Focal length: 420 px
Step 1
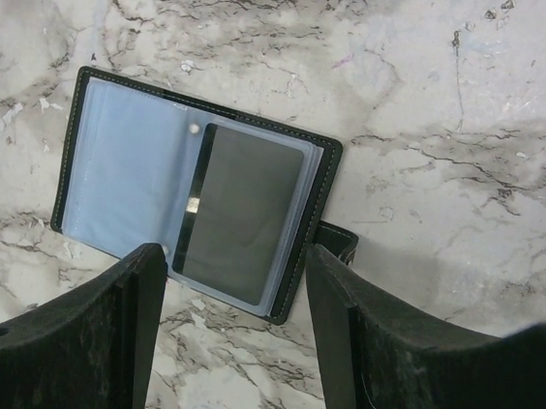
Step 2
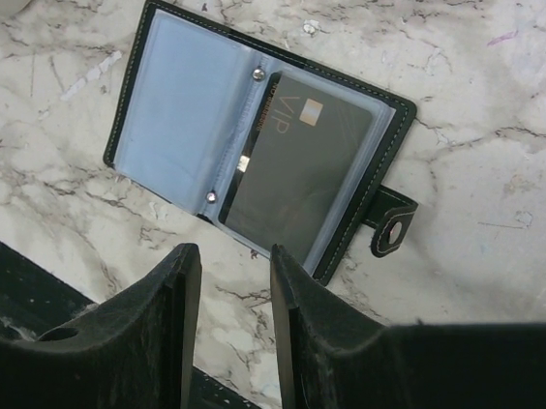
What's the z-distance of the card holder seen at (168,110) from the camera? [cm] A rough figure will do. 23 cm
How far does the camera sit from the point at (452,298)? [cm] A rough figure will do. 20 cm
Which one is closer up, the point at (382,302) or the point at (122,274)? the point at (382,302)
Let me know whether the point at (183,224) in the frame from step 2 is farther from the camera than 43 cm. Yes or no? no
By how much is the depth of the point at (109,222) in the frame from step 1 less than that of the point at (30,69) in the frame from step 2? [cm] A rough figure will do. 4 cm
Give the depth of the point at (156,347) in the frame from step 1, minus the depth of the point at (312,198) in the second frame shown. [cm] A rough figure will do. 5 cm
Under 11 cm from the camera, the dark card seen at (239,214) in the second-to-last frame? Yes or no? no
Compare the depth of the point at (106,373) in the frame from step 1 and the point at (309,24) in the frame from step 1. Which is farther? the point at (309,24) in the frame from step 1
